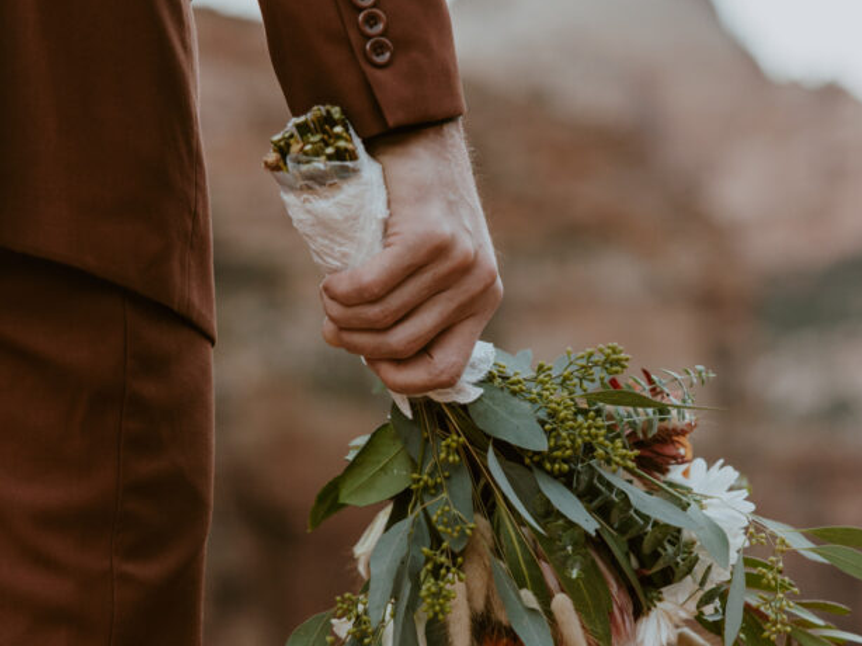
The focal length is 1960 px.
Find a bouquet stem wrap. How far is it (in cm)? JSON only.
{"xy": [347, 211], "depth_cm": 95.3}
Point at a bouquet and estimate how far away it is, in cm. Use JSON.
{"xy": [536, 590], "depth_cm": 104.0}
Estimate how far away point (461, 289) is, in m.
0.961
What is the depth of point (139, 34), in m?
1.019
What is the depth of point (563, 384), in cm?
110.3
